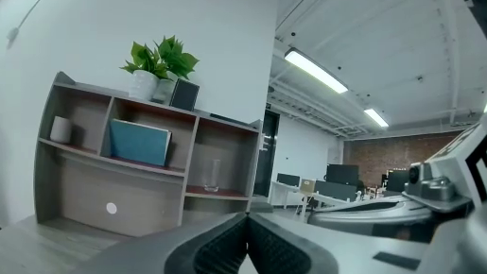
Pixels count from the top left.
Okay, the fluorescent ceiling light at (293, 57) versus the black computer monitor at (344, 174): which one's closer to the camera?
The fluorescent ceiling light.
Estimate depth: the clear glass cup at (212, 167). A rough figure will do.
Approximately 0.56 metres.
